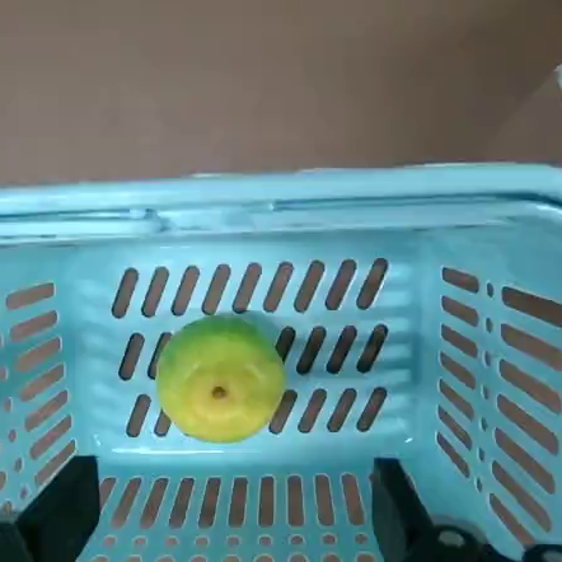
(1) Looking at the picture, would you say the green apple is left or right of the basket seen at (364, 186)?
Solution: left
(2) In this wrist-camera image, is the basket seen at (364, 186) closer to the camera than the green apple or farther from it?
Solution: closer
